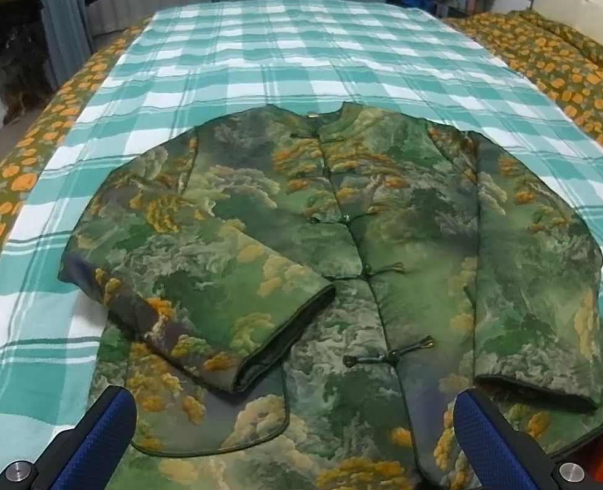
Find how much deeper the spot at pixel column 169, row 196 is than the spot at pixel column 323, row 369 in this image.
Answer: 140 millimeters.
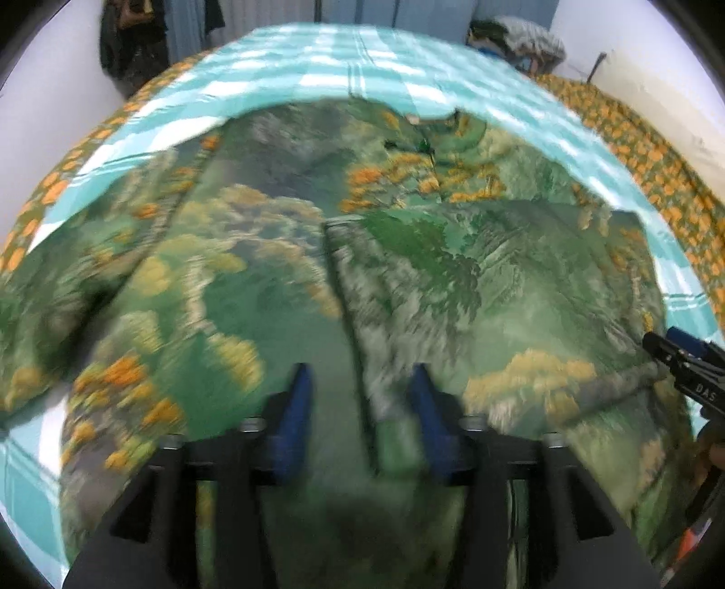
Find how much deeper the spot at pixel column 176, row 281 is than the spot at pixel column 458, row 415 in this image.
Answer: 55 millimeters.
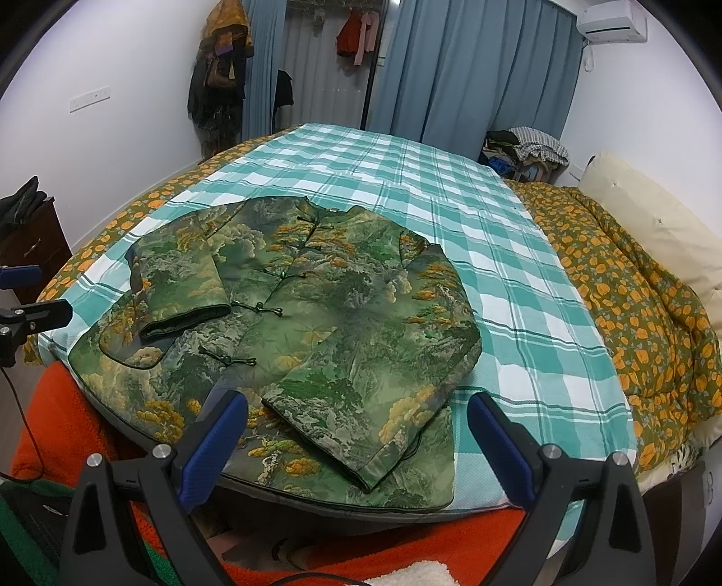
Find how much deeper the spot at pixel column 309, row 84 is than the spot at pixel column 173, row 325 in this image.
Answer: 2769 millimeters.
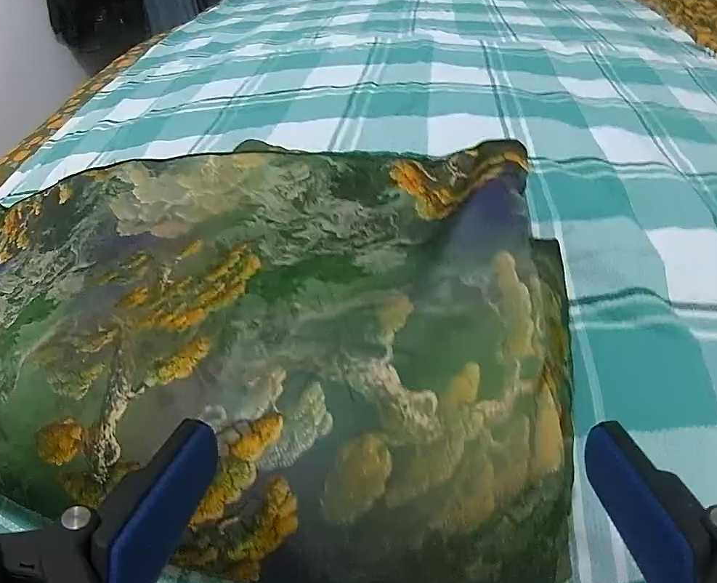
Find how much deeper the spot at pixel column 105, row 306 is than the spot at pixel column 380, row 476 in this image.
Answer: 67 millimeters.
